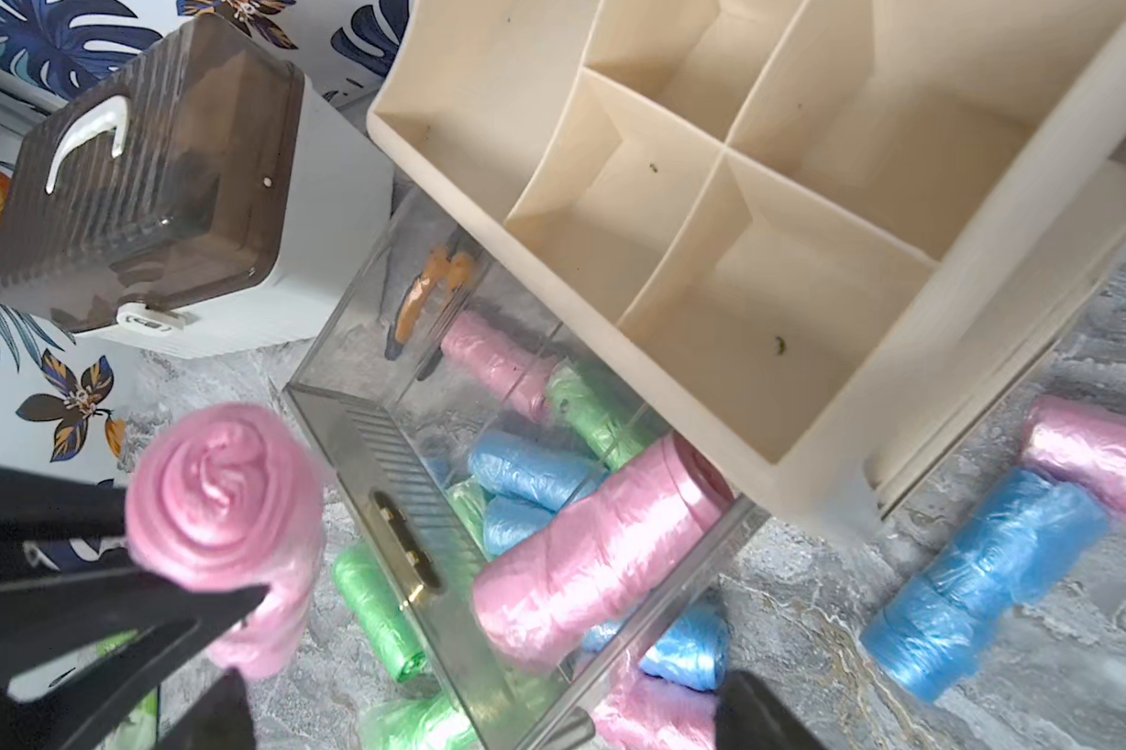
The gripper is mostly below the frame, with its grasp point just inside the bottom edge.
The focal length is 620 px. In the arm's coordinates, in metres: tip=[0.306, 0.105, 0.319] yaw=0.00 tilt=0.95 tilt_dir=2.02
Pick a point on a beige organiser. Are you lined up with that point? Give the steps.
Beige organiser: pixel (806, 86)
Where the gripper would land if lowered straight down: (782, 639)
Error right in the picture ~ 0.058 m
Error up in the picture ~ 0.126 m
Picture right, in the arm's axes = (cos(yaw), sin(yaw)) = (cos(0.00), sin(0.00)) = (1.000, 0.000)
Picture up, in the arm's axes = (-sin(yaw), cos(yaw)) = (0.000, 1.000)
Move = error right * picture right + error up * picture up = 0.058 * (1.000, 0.000) + 0.126 * (0.000, 1.000) = (0.058, 0.126) m
Goal = tip + move = (0.306, 0.105) + (0.058, 0.126) = (0.364, 0.231) m
Length of the move = sqrt(0.058**2 + 0.126**2) = 0.139 m
Lined up (within 0.02 m)? 0.139 >= 0.02, so no
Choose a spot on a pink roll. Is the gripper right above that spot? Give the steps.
Pink roll: pixel (226, 488)
Where the gripper would land if lowered straight down: (782, 639)
Error right in the picture ~ -0.052 m
Error up in the picture ~ 0.034 m
Picture right, in the arm's axes = (cos(yaw), sin(yaw)) = (cos(0.00), sin(0.00)) = (1.000, 0.000)
Picture up, in the arm's axes = (-sin(yaw), cos(yaw)) = (0.000, 1.000)
Move = error right * picture right + error up * picture up = -0.052 * (1.000, 0.000) + 0.034 * (0.000, 1.000) = (-0.052, 0.034) m
Goal = tip + move = (0.306, 0.105) + (-0.052, 0.034) = (0.254, 0.139) m
Length of the move = sqrt((-0.052)**2 + 0.034**2) = 0.062 m
Lined up (within 0.02 m)? 0.062 >= 0.02, so no
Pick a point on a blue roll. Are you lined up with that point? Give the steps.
Blue roll: pixel (519, 468)
Where the gripper would land if lowered straight down: (782, 639)
Error right in the picture ~ -0.149 m
Error up in the picture ~ 0.098 m
Picture right, in the arm's axes = (cos(yaw), sin(yaw)) = (cos(0.00), sin(0.00)) = (1.000, 0.000)
Picture up, in the arm's axes = (-sin(yaw), cos(yaw)) = (0.000, 1.000)
Move = error right * picture right + error up * picture up = -0.149 * (1.000, 0.000) + 0.098 * (0.000, 1.000) = (-0.149, 0.098) m
Goal = tip + move = (0.306, 0.105) + (-0.149, 0.098) = (0.157, 0.203) m
Length of the move = sqrt((-0.149)**2 + 0.098**2) = 0.178 m
Lined up (within 0.02 m)? 0.178 >= 0.02, so no
